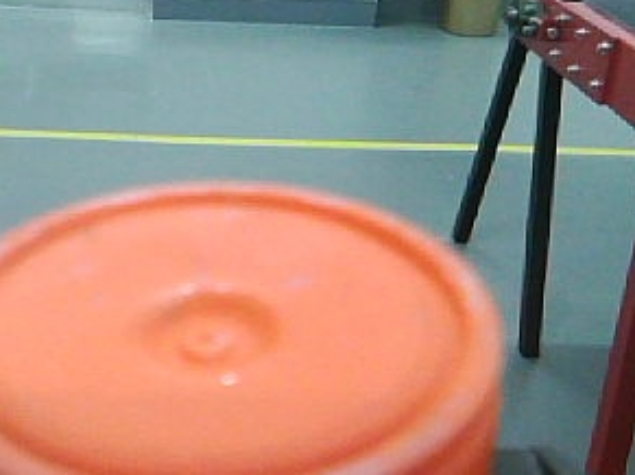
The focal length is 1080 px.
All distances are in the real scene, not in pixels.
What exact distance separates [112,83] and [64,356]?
385.0cm

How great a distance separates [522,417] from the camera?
6.937 feet

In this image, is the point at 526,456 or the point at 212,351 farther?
the point at 526,456

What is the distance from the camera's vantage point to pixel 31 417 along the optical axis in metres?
0.074

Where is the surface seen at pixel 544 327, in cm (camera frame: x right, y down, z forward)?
(49.4, 19.8, 244.8)

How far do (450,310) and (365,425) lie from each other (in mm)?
15

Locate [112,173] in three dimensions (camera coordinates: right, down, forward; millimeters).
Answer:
(-586, -186, 3046)

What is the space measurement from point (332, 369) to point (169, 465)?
0.048ft

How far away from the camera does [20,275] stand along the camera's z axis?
0.087m

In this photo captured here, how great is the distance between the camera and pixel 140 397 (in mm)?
76

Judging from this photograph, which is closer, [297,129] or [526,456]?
[526,456]

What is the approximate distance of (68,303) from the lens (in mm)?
84

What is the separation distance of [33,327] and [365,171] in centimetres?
318.2

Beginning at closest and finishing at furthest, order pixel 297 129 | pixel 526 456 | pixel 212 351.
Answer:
pixel 212 351
pixel 526 456
pixel 297 129

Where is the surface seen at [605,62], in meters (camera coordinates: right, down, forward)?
(0.402, -0.249, 1.579)

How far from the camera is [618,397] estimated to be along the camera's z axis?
1.528 meters

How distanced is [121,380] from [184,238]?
0.018m

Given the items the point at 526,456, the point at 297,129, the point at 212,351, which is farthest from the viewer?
the point at 297,129

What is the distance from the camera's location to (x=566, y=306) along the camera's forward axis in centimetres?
255.9

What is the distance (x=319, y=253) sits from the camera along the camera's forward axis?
91mm

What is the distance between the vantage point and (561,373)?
2281 mm
